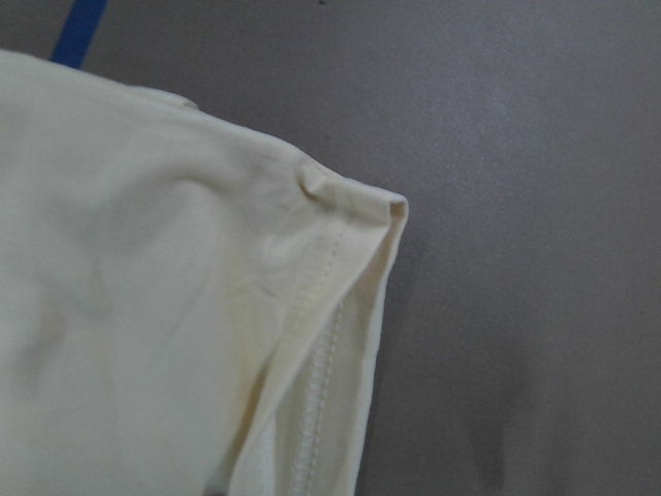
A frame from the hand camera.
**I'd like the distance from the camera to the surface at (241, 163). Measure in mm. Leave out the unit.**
143

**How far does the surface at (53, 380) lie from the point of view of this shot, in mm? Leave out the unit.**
134

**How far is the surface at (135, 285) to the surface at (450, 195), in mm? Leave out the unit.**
107

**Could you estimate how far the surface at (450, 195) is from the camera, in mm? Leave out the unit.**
168

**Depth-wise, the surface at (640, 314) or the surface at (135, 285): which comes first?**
surface at (135, 285)

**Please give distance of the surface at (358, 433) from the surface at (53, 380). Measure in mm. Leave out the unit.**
91

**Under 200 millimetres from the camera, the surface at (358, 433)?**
Yes

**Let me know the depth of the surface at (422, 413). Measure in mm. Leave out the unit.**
157

